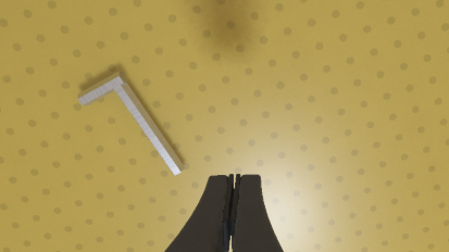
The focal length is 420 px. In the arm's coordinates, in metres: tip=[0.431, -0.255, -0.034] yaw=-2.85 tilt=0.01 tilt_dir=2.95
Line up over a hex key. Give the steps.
Hex key: pixel (136, 112)
Where the gripper would land: (240, 128)
Gap right in the image: about -0.044 m
Gap up in the image: about 0.011 m
Image right, in the arm's axes = (cos(yaw), sin(yaw)) = (cos(-2.85), sin(-2.85)) = (-0.958, -0.287)
Image up, in the arm's axes = (-sin(yaw), cos(yaw)) = (0.287, -0.958)
Move = gap right * image right + gap up * image up = -0.044 * (-0.958, -0.287) + 0.011 * (0.287, -0.958) = (0.045, 0.002) m
New position = tip + move = (0.431, -0.255) + (0.045, 0.002) = (0.476, -0.253) m
Distance to move = sqrt(0.045^2 + 0.002^2) = 0.045 m
Lined up before the move (within 0.02 m)? 0.045 >= 0.02, so no
